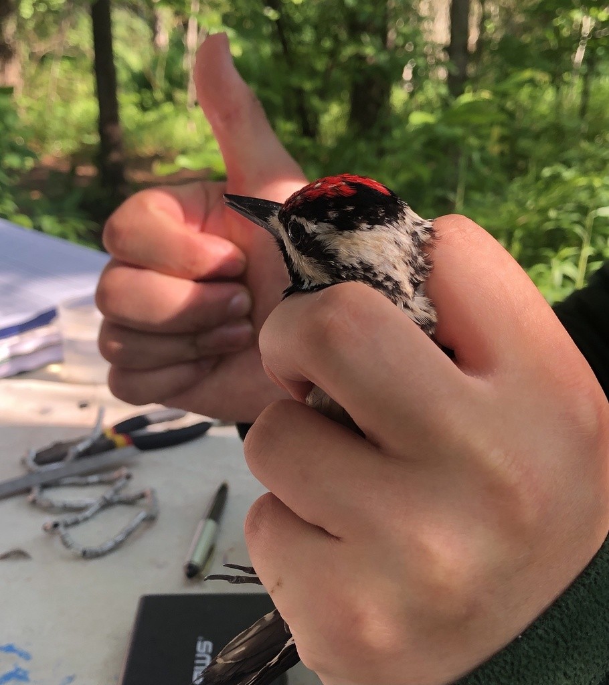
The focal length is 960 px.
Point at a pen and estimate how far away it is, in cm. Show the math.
Location: (205, 535)
Edge pixels: (189, 577), (225, 483)
Size in the image = √((225 − 189)² + (577 − 483)²) = 101 px
True size ≈ 6.8 cm
Depth = focal length × true size / size in the image = 960 × 6.8 / 101 = 64.6 cm
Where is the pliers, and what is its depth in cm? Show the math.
Location: (121, 437)
Edge pixels: (27, 458), (213, 423)
Size in the image = √((213 − 27)² + (458 − 423)²) = 189 px
True size ≈ 14.8 cm
Depth = focal length × true size / size in the image = 960 × 14.8 / 189 = 75.2 cm
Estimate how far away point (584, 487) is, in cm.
47.6
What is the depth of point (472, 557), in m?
0.453
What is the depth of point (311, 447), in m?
0.469
